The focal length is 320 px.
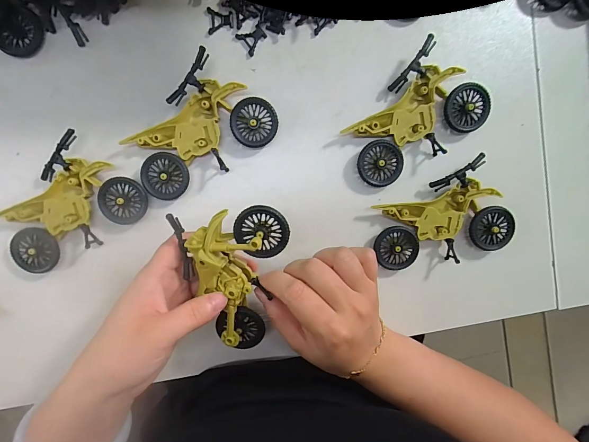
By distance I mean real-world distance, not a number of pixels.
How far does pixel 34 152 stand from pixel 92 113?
0.189 feet

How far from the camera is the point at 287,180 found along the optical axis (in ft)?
0.89

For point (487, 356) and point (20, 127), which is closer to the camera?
point (20, 127)

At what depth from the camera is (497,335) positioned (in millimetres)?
1139

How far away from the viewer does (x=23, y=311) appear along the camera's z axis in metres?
0.27

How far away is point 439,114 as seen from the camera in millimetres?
271

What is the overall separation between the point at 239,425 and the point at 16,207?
0.817 ft

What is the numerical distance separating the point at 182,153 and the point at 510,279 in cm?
35.3

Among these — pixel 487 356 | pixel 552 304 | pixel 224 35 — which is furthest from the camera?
pixel 487 356

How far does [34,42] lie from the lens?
24.8cm

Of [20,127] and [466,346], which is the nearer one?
[20,127]

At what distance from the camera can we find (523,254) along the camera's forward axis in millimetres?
322

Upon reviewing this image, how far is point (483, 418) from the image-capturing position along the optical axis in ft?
0.82

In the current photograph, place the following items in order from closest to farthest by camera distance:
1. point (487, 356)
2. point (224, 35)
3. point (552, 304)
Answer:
point (224, 35), point (552, 304), point (487, 356)

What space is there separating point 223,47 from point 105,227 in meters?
0.18

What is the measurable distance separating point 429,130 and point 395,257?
0.11 meters

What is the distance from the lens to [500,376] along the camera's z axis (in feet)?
3.81

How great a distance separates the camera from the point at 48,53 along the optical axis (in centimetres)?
25.1

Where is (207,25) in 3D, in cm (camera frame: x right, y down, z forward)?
(-7.0, -15.7, 25.3)

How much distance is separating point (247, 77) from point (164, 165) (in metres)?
0.10

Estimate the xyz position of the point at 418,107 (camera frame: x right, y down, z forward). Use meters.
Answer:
(0.103, -0.094, 0.261)

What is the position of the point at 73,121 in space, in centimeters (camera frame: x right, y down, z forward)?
(-18.1, -8.1, 25.9)
